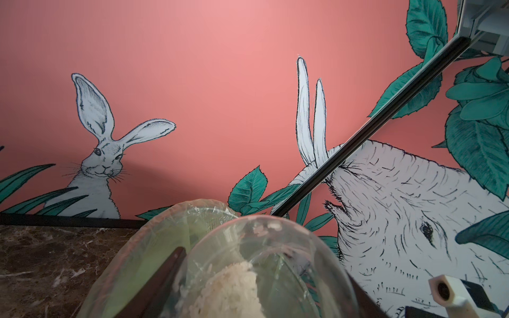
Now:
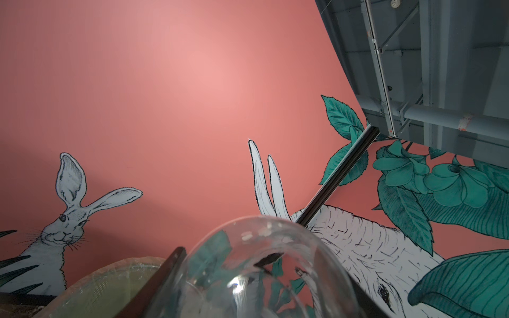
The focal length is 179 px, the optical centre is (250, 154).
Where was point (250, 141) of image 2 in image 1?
[300, 60]
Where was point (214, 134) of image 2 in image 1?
[256, 47]
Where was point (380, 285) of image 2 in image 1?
[424, 223]
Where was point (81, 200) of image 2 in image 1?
[111, 133]
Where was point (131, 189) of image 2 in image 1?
[163, 120]
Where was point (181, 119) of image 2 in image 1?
[215, 22]
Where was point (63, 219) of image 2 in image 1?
[98, 153]
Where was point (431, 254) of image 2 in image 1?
[502, 199]
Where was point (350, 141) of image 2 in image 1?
[422, 59]
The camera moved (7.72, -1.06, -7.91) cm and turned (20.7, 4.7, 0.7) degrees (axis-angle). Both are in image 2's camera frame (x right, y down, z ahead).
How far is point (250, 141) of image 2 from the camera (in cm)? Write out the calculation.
Same point in image 1: (300, 60)
Lens distortion: small, but non-square pixels can throw off triangulation
Estimated depth ≈ 54.7 cm
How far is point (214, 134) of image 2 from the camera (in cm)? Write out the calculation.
Same point in image 1: (256, 47)
Lens distortion: small, but non-square pixels can throw off triangulation
Estimated depth ≈ 48.0 cm
